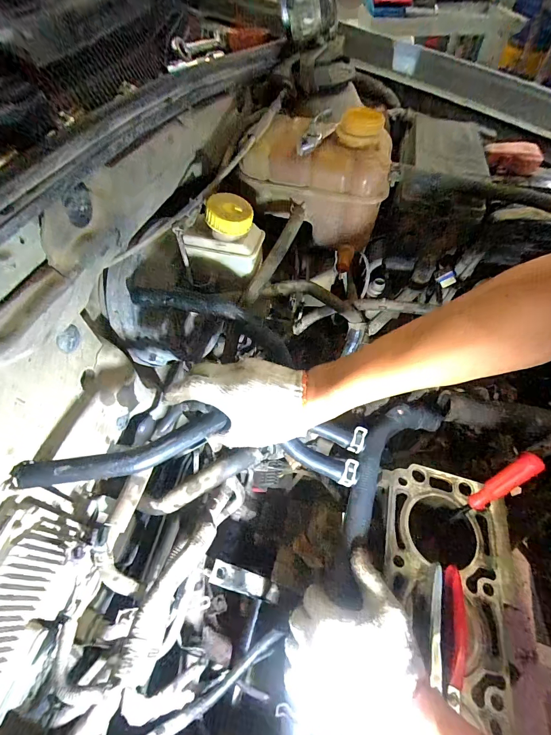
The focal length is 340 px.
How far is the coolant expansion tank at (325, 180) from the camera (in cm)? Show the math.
Endpoints: (239, 175), (390, 175)
True size ~ 20.3 cm
Apparent size = 390 - 239 = 151 px
Distance from the camera = focal length * true size / apparent size = 340 * 20.3 / 151 = 45.7 cm
